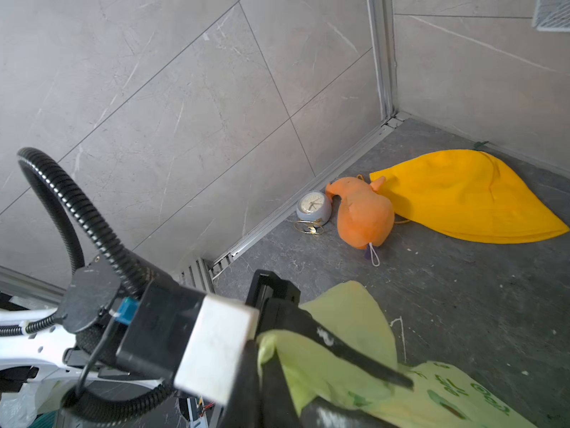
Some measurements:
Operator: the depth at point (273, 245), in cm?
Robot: 64.4 centimeters from the camera.
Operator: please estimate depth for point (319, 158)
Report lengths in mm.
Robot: Roughly 733 millimeters.
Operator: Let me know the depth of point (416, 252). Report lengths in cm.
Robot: Roughly 49.7 centimeters from the viewpoint.
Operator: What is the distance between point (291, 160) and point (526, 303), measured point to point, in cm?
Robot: 52.6 centimeters
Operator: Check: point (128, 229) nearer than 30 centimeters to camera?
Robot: Nope
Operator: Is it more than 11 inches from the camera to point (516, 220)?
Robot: Yep
